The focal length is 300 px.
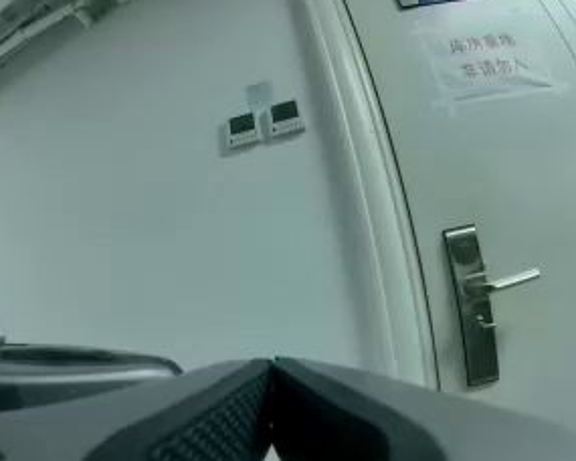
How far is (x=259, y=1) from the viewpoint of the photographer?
763 mm

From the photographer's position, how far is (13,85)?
3.390 feet

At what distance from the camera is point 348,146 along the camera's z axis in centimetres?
64.3

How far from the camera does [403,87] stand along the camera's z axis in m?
0.649

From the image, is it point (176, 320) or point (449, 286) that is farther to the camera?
point (176, 320)

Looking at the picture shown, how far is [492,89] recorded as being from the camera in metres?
0.601

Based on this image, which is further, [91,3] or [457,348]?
[91,3]

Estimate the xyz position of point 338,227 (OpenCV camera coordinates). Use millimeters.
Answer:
(109, -6, 653)

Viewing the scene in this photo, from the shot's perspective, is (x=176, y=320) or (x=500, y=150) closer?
(x=500, y=150)

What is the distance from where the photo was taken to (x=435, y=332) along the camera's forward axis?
0.589 metres

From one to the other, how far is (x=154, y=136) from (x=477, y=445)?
0.900m

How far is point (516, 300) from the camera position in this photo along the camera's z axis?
0.555m

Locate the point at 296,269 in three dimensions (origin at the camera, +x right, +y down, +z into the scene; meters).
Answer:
(0.018, 0.087, 0.665)

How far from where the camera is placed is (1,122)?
102.0 cm

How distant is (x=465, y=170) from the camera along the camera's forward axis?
60.4cm

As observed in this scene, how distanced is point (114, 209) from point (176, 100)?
36.1cm

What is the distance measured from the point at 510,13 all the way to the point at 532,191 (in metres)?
0.492

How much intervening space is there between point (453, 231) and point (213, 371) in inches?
24.26

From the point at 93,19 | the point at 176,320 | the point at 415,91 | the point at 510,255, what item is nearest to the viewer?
the point at 510,255

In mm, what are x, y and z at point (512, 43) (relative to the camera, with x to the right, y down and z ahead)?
(574, -461, 593)

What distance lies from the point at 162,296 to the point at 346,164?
55.0cm

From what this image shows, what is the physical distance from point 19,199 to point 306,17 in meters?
1.186

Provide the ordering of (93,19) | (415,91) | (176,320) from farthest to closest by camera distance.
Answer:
(93,19) → (176,320) → (415,91)
